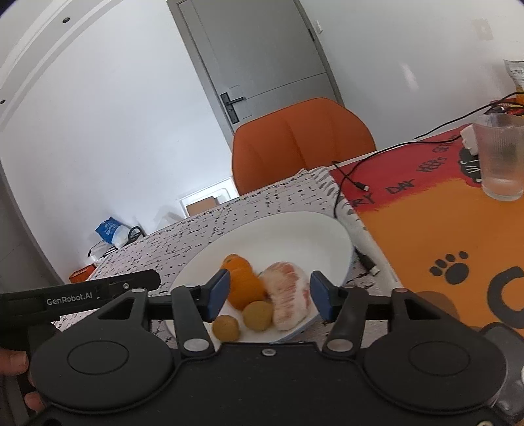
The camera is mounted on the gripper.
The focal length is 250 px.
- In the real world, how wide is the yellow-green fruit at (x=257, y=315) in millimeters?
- About 26mm
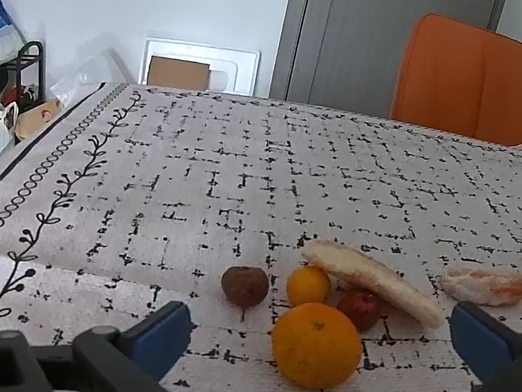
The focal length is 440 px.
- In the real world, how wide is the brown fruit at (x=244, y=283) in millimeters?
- About 25mm
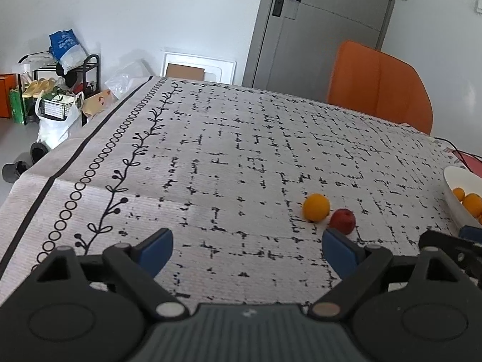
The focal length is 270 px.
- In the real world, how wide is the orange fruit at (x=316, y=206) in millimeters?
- About 24mm
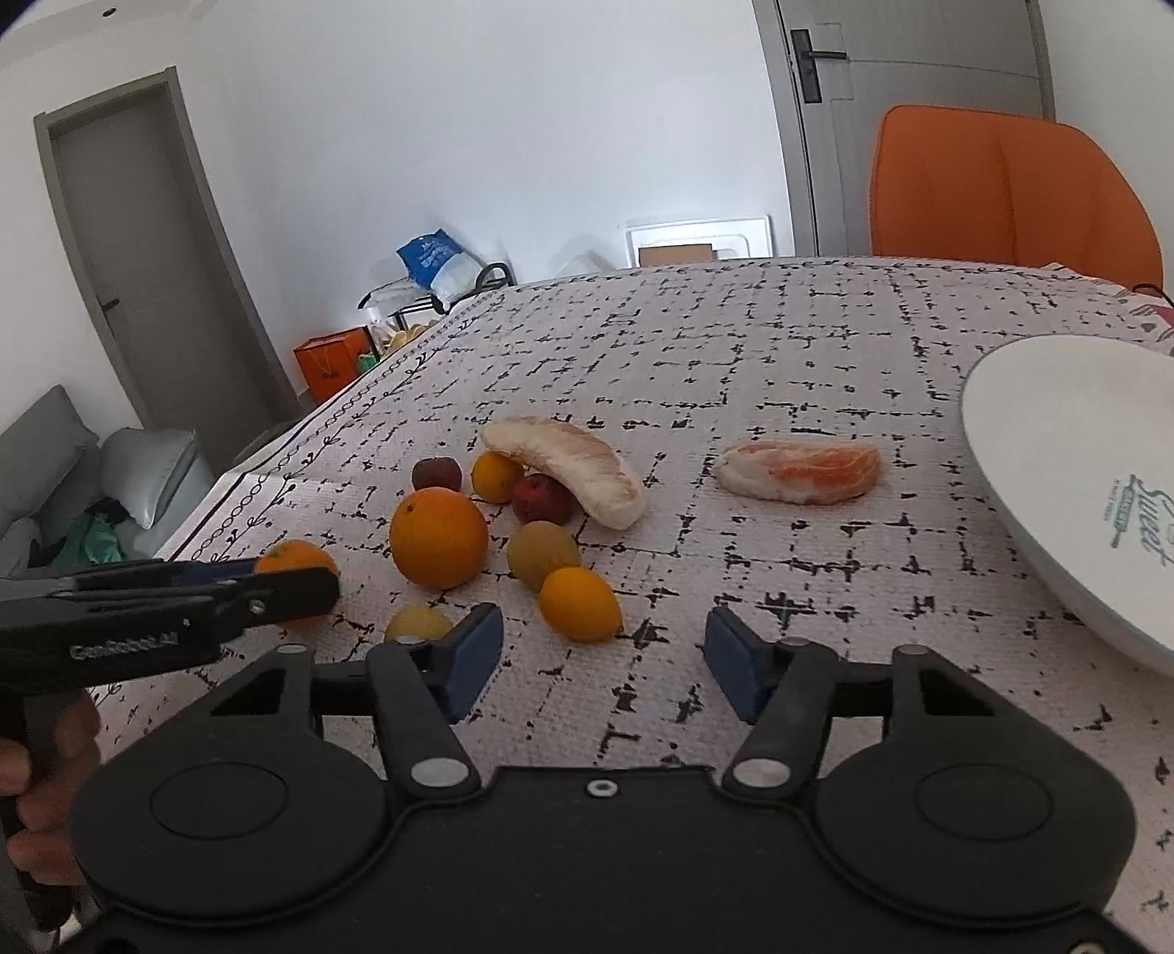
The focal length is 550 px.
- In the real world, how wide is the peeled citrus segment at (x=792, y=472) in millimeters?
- About 25mm
